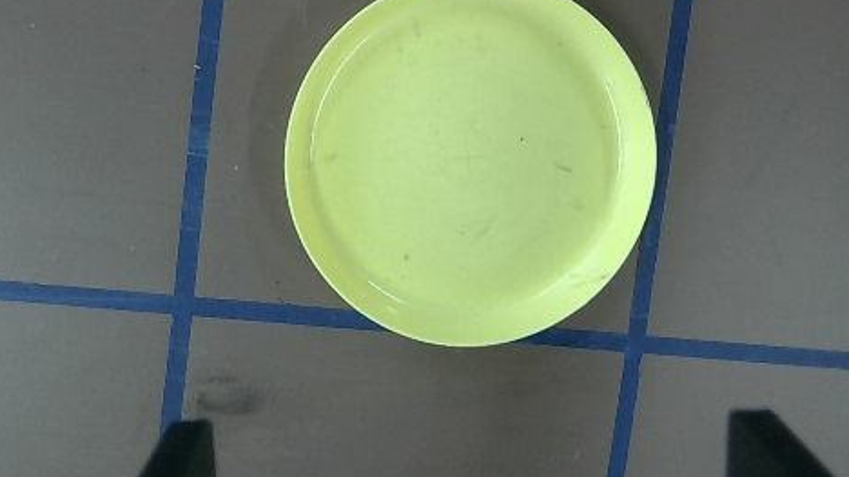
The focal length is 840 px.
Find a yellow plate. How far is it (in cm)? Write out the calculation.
Location: (472, 138)
Edge pixels: (285, 159), (653, 159)
Apparent size = 653 - 285 = 368 px
Physical size ≈ 18.5 cm
Distance = focal length * physical size / apparent size = 840 * 18.5 / 368 = 42.2 cm
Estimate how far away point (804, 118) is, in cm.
44.6
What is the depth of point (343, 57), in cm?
41.1
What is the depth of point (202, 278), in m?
0.422
